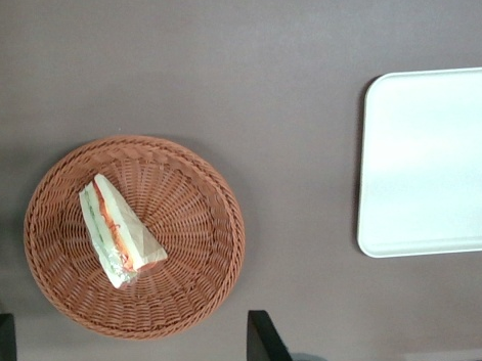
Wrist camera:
Operator: Which way, left or right, is the correct direction to pan the camera to centre the sandwich?
A. right
B. left
Robot: B
Operator: Mirror this picture across its horizontal midline: is the sandwich now left or right of centre?
A. left
B. right
Robot: A
